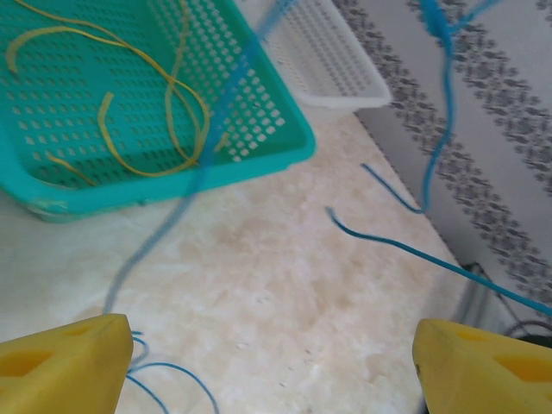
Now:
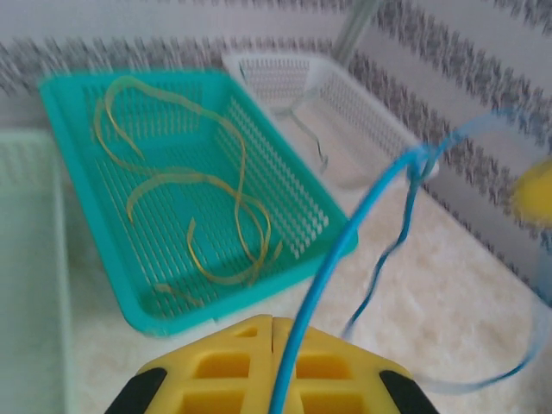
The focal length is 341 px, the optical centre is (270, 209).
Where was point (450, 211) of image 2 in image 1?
[383, 152]
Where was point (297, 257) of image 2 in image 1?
[236, 163]
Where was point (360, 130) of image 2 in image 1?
[315, 46]
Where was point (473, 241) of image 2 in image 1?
[400, 184]
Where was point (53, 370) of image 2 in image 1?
out of view
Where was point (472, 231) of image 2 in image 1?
[399, 174]
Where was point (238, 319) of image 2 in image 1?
[160, 223]
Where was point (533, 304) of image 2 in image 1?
[439, 247]
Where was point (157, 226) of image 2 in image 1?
[56, 90]
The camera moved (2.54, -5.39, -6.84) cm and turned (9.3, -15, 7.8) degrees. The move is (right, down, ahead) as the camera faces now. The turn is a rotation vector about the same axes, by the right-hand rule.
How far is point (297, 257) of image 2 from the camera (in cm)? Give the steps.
Match in image 1: (236, 163)
Lens distortion: small
With the camera's turn undone = (236, 163) rotated by (-9.3, 15, -7.8) degrees = (324, 218)
Parallax in y = 218 - 257 = -39 px
Pixels from centre = 218 - 209 = 9 px
Depth = (focal length · move down - pixels from centre · move ahead) / parallax = (341 · (-5.39) - 9 · (-6.84)) / (-39) = (-1837.99 - (-61.56)) / (-39) = -1776.43 / (-39) = 45.5 cm
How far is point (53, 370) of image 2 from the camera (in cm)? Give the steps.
Match in image 1: out of view, so can't triangulate
Depth ≈ 30.3 cm
